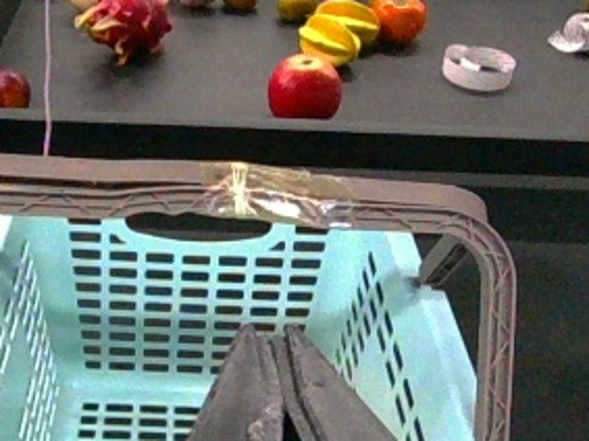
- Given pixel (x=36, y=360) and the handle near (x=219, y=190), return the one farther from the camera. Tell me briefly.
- Of the pair pixel (x=36, y=360) and the handle near (x=219, y=190), the one farther out is pixel (x=36, y=360).
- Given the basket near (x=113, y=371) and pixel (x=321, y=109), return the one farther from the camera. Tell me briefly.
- Of the pair the basket near (x=113, y=371) and pixel (x=321, y=109), the one farther out is pixel (x=321, y=109).
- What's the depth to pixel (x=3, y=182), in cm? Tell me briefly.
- The camera sees pixel (x=3, y=182) at a depth of 39.0 cm.
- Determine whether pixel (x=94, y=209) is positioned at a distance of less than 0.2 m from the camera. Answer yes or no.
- no
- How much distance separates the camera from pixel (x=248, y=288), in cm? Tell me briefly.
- The distance from the camera to pixel (x=248, y=288) is 66.5 cm.
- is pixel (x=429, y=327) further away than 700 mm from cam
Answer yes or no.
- no
